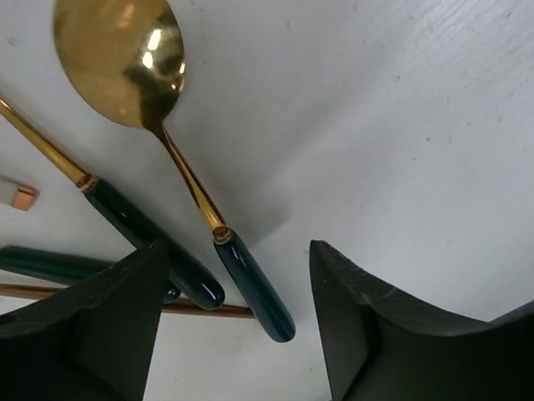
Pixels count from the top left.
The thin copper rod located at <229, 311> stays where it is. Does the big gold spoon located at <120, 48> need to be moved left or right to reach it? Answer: Right.
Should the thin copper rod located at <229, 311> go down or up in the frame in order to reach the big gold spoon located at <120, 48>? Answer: Up.
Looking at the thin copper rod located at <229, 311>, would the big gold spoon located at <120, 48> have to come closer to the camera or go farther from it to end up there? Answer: Farther.
